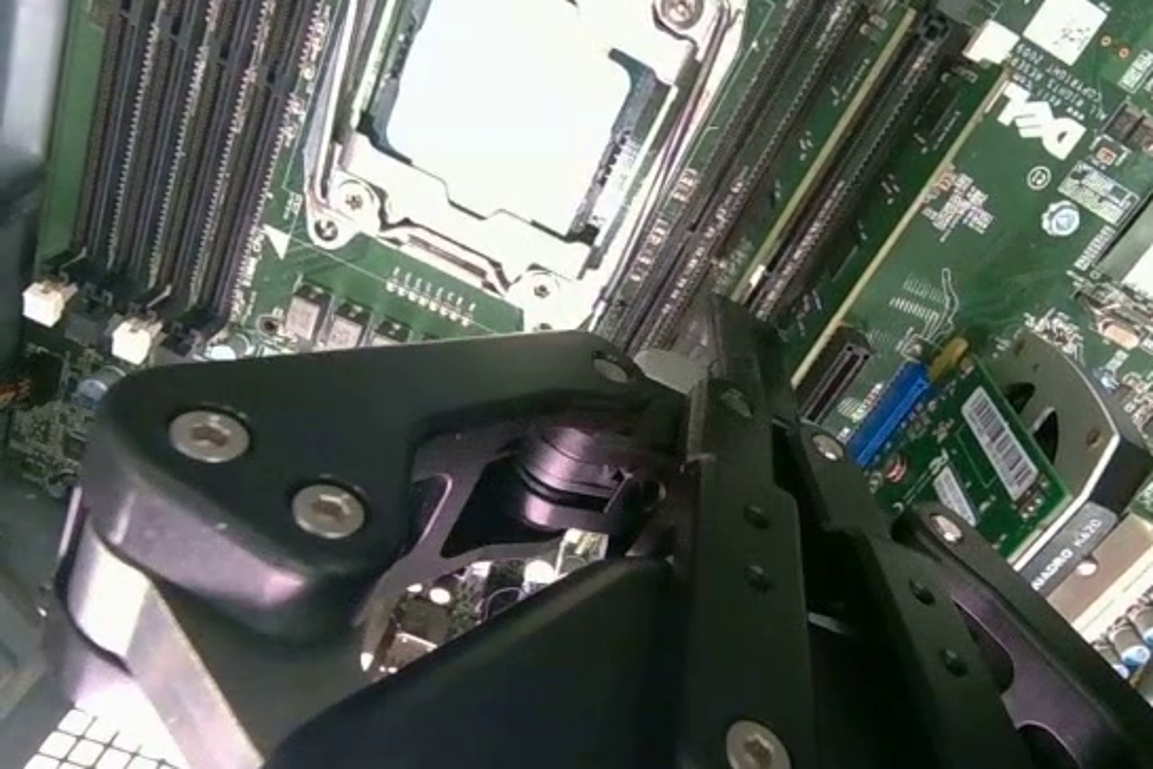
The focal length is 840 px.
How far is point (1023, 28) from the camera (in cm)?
17.1
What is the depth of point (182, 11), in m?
0.171
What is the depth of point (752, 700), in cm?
7.0
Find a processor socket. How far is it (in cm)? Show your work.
Pixel: (541, 68)
Edge pixels: (350, 50), (688, 144)
Apparent span = √((688 - 350)² + (144 - 50)²) = 351 px
True span ≈ 7.3 cm
Depth = focal length × true span / apparent span = 840 × 7.3 / 351 = 17.5 cm
